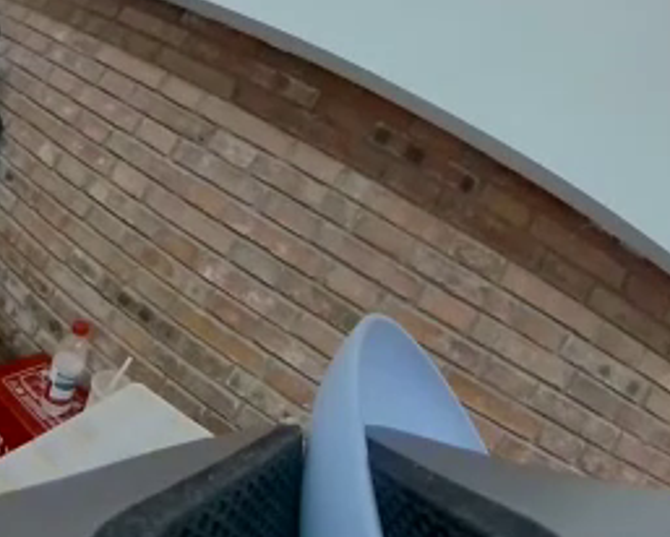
Operator: What's the distance to the point at [564, 402] from the camera position, in inches? Number only.
Robot: 29.9
Operator: Does the gap between the lens and the point at [134, 173] exceed 16 in?
Robot: Yes.
Operator: I want the one farther from the camera, the point at [629, 63] or the point at [139, 181].
Robot: point at [139, 181]
Operator: So how far away from us is the point at [366, 24] in this picture, in inches? Number only.
Robot: 25.3
